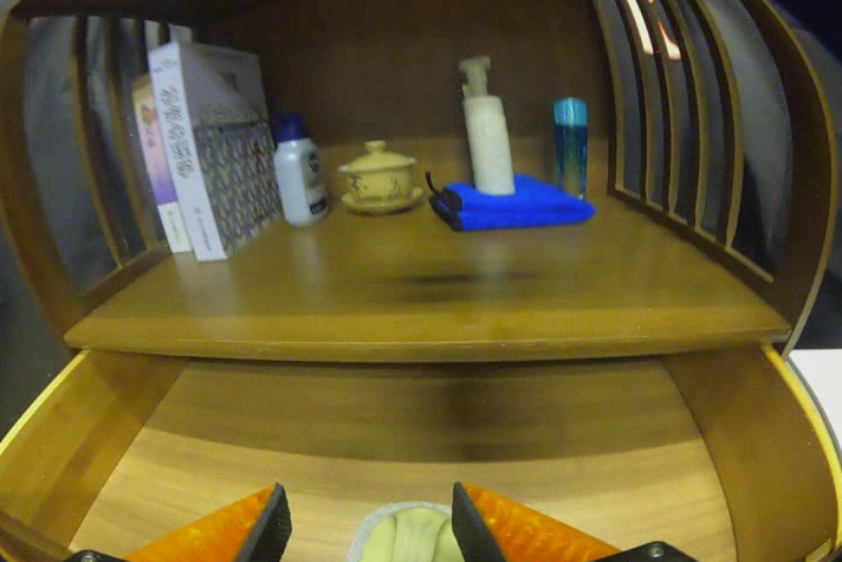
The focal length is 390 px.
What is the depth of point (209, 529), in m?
0.10
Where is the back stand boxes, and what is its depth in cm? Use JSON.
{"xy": [208, 147], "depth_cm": 28.3}
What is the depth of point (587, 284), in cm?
21.0
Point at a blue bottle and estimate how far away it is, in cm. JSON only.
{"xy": [570, 142], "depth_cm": 31.1}
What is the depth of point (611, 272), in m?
0.22
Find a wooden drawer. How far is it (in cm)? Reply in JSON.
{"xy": [72, 443], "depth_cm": 22.3}
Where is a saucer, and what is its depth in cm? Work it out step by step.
Pixel: (382, 207)
Edge pixels: (344, 204), (422, 199)
Size in the image = √((422 − 344)² + (204 − 199)²) = 78 px
Real size ≈ 8.0 cm
Depth = focal length × real size ÷ size in the image = 390 × 8.0 ÷ 78 = 40.0 cm
